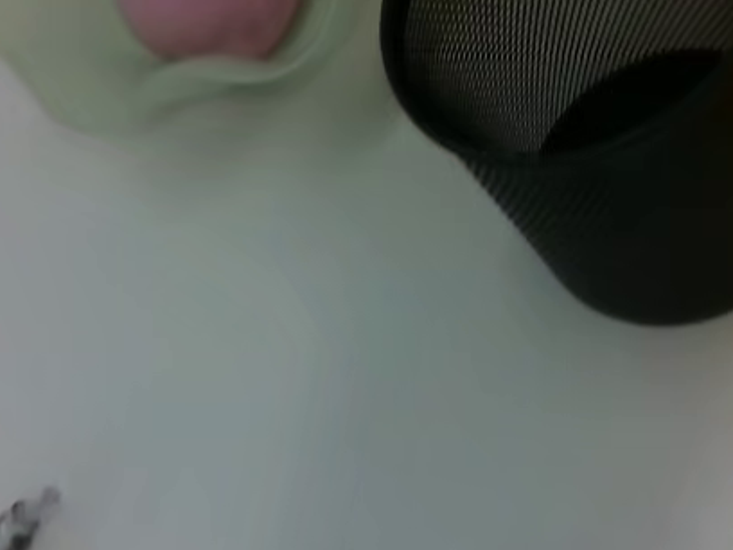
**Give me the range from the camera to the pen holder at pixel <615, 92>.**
31.2 cm.

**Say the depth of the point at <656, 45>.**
30.5 cm.

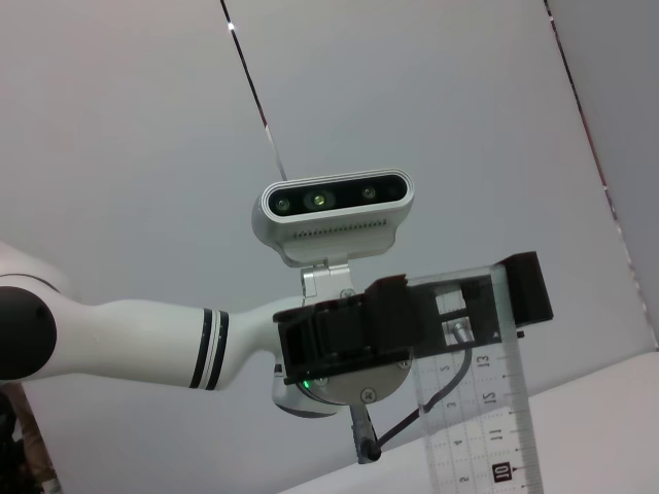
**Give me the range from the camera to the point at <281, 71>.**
80.6 cm.

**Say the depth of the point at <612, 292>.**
84.7 cm.

